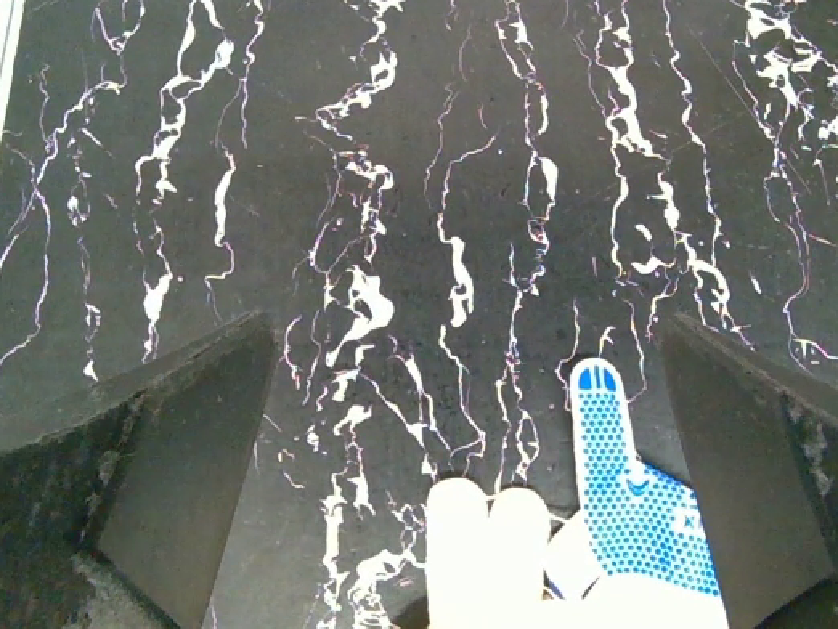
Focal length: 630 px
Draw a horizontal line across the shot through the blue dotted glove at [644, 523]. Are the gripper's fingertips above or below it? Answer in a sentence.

The gripper's fingertips appear above the blue dotted glove at [644, 523] in the shot.

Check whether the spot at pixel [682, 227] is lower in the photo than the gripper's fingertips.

No.

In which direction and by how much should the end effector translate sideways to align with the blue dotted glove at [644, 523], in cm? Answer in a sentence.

The sideways correction needed to align the end effector with the blue dotted glove at [644, 523] is 8.8 cm to the right.

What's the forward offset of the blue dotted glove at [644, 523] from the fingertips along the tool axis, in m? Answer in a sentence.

The gripper's remaining advance to be level with the blue dotted glove at [644, 523] is 0.016 m.

